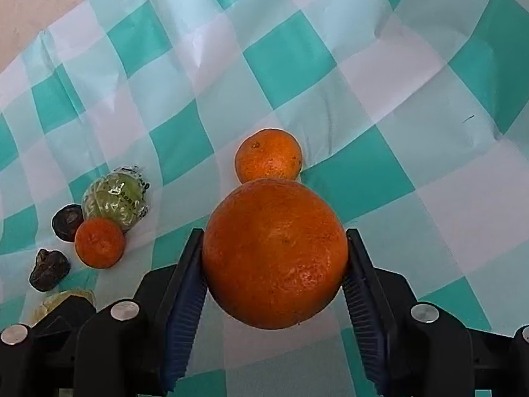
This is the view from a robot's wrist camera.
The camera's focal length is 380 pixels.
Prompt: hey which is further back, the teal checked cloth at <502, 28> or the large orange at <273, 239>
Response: the teal checked cloth

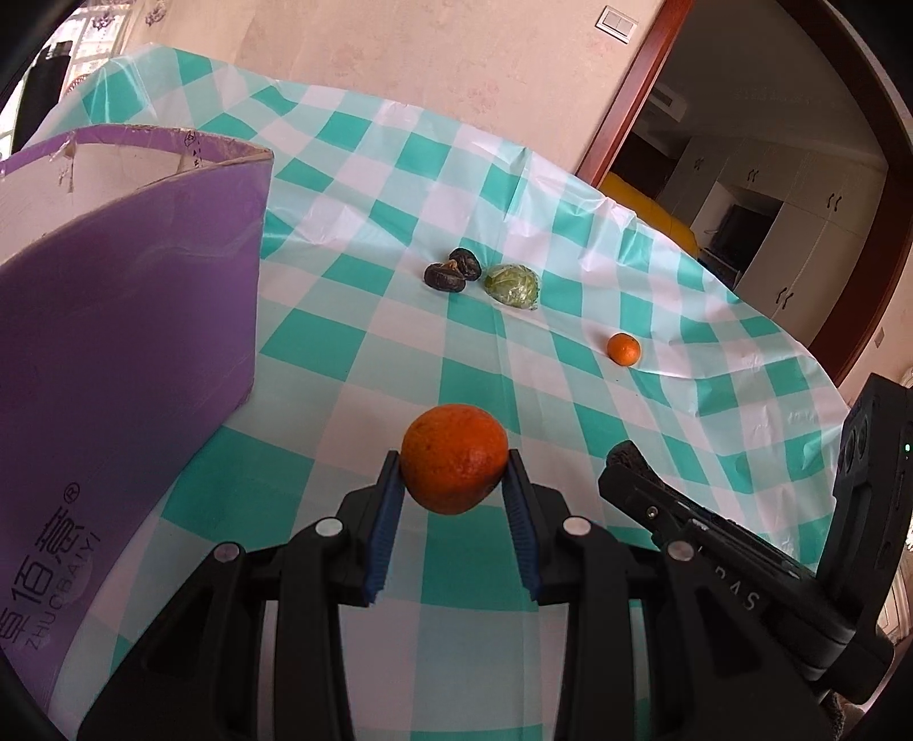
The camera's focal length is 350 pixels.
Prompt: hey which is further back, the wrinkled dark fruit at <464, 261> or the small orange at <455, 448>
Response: the wrinkled dark fruit

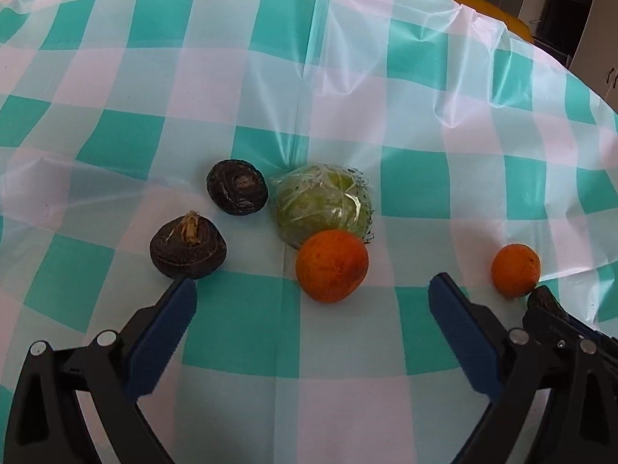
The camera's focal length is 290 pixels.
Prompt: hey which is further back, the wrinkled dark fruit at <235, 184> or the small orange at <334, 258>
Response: the wrinkled dark fruit

